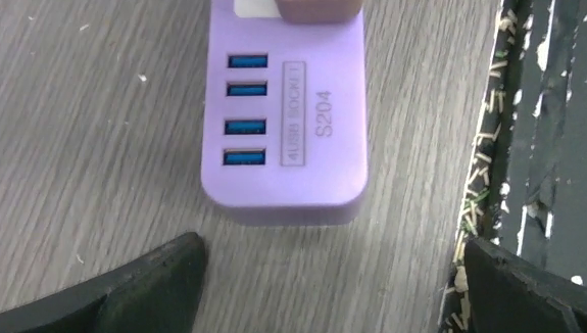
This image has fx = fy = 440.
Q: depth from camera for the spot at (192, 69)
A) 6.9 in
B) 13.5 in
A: A) 6.9 in
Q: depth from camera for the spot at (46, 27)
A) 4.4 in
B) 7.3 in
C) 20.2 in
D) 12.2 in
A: B) 7.3 in
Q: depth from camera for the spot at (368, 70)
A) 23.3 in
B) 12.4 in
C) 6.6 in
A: C) 6.6 in
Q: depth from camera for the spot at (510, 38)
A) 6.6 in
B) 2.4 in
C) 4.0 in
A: A) 6.6 in
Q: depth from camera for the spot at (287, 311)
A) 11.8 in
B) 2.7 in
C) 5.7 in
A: C) 5.7 in
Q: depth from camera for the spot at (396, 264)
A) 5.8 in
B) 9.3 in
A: A) 5.8 in
